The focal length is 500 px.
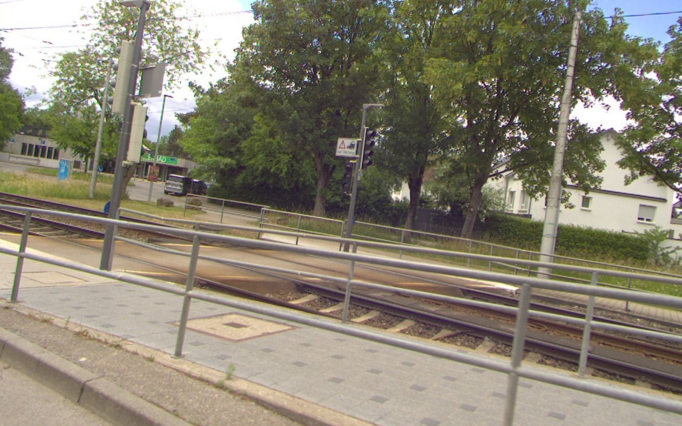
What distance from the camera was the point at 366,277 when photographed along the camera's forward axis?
1071cm

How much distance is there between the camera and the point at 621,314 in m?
10.2

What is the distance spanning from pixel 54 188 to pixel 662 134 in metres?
27.0

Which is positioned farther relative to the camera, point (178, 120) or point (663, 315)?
point (178, 120)

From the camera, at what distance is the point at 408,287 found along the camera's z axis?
33.2 feet

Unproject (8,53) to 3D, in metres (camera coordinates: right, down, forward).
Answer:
(-36.02, -16.72, 54.85)

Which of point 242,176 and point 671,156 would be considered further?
point 242,176

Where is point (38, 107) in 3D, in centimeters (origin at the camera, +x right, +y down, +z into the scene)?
(-1649, -556, 2757)

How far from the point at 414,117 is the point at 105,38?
1709 centimetres

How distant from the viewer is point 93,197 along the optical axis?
82.3 ft

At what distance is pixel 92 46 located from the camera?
1065 inches

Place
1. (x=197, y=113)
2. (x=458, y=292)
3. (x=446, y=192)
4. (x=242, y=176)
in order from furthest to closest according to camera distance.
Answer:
(x=197, y=113)
(x=242, y=176)
(x=446, y=192)
(x=458, y=292)

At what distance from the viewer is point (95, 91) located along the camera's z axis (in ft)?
90.5

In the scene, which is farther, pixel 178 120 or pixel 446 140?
pixel 178 120

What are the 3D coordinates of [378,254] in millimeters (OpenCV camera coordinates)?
(1256, 1301, 16383)

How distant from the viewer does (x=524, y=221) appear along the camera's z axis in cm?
3626

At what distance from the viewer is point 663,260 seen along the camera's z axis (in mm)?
36179

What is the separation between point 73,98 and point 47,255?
2113 cm

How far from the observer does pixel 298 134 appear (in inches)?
852

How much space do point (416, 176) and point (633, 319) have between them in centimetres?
1328

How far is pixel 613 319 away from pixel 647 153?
14.0m

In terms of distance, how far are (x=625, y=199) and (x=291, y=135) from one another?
3074cm

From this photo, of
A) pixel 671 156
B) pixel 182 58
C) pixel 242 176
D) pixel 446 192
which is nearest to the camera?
pixel 671 156
